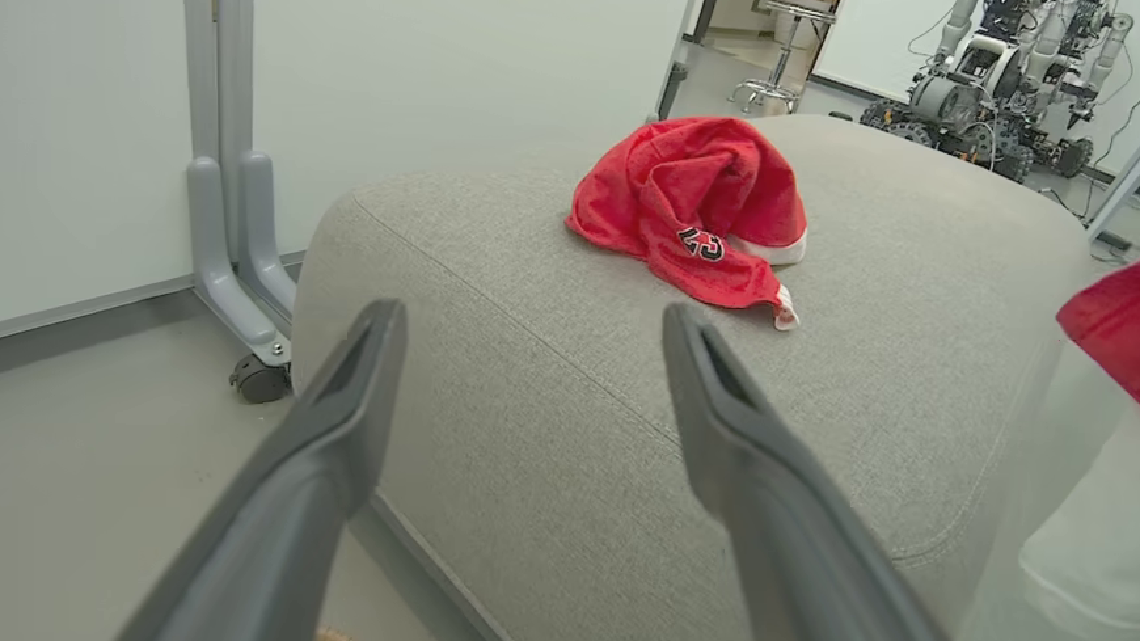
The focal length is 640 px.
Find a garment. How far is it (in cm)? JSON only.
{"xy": [687, 198], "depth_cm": 44.2}
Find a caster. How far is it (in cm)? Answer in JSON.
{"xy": [261, 382], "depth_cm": 76.6}
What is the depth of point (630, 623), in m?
0.369
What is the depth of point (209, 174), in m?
0.780
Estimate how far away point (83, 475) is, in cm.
63.9
